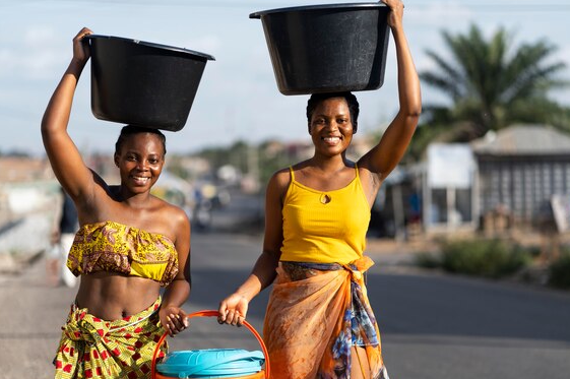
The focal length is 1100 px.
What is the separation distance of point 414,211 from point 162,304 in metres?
30.9

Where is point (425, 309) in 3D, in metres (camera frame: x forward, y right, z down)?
(13.26, 1.69, 1.45)

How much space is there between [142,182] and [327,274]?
2.77 ft

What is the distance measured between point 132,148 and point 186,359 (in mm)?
918

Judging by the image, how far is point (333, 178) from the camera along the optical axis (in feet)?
14.4

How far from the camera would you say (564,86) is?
37539 mm

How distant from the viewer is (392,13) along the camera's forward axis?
14.1 feet

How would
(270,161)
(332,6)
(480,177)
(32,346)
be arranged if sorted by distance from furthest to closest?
(270,161)
(480,177)
(32,346)
(332,6)

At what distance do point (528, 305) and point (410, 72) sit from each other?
32.1ft

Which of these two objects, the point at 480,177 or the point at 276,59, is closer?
the point at 276,59

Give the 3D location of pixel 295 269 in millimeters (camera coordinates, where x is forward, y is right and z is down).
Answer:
(4307, 40, 315)

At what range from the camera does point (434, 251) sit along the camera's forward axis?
89.6ft

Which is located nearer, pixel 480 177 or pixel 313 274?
pixel 313 274

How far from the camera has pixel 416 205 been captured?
35258 mm

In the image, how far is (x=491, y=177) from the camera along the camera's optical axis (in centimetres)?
3580

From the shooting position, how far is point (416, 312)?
12.9 meters

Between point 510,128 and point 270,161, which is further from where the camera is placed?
point 270,161

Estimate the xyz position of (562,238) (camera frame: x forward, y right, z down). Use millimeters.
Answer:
(25432, 6420, 1129)

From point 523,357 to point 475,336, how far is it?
1333mm

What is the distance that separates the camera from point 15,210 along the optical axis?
145ft

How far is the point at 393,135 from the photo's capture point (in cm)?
439

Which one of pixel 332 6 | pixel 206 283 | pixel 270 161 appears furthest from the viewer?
pixel 270 161

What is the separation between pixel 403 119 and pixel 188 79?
2.87 feet
